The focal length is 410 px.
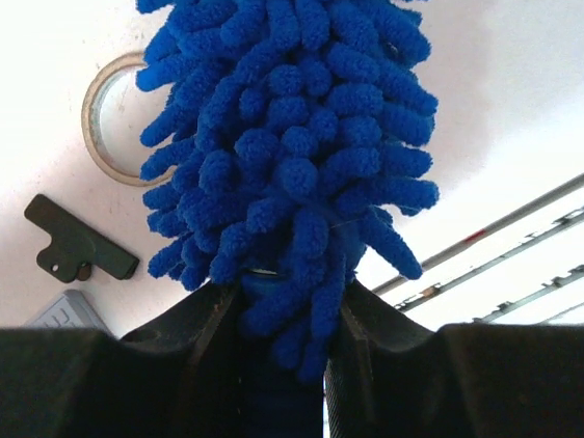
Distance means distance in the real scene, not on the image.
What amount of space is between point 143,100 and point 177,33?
0.195m

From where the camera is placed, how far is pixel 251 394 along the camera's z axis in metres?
0.110

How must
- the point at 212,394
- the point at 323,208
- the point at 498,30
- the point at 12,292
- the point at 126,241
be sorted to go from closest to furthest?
1. the point at 212,394
2. the point at 323,208
3. the point at 498,30
4. the point at 126,241
5. the point at 12,292

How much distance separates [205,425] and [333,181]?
0.062 metres

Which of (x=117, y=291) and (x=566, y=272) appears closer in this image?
(x=566, y=272)

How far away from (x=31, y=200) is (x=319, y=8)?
0.304 meters

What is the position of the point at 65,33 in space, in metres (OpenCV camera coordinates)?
(-0.169, -0.138, 0.297)

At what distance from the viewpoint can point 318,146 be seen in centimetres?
10.3

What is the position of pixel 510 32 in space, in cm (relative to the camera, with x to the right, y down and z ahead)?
(12.6, -10.7, 23.1)

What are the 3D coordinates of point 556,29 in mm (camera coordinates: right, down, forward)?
(149, -107, 226)

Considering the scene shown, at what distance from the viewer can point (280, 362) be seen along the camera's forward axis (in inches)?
4.18

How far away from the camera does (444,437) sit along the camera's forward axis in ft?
0.139

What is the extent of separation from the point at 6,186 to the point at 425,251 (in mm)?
329

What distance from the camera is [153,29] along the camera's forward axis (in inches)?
11.07

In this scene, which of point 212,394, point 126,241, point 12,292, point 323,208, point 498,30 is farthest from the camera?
point 12,292

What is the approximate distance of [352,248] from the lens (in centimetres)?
11.1

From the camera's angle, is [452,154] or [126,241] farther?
[126,241]

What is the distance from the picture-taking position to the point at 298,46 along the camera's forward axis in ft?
0.345

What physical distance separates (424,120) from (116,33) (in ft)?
0.865

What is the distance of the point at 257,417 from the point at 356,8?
0.111 metres

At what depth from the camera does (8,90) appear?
1.037 ft

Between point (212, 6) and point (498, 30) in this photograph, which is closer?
point (212, 6)

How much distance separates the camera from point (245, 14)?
4.08 inches
